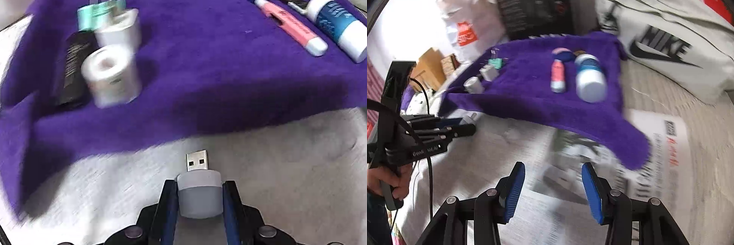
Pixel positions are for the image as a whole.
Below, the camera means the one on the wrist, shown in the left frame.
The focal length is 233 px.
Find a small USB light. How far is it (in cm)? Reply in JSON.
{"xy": [198, 195], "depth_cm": 11.0}
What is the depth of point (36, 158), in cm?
10.5
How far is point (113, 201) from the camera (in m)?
0.122
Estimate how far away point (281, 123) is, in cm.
15.0
